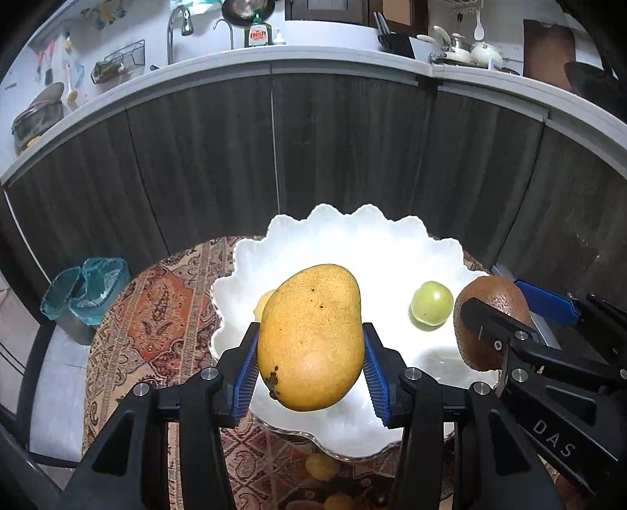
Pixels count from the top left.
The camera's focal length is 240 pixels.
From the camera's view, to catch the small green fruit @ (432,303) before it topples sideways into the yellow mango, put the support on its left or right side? Left
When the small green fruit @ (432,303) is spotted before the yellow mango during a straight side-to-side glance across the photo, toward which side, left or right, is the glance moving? Left
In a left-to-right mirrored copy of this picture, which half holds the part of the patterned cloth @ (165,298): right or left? Right
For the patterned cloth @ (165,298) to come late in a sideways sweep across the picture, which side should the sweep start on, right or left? Right
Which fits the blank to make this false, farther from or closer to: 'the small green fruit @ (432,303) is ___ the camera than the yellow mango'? Closer to
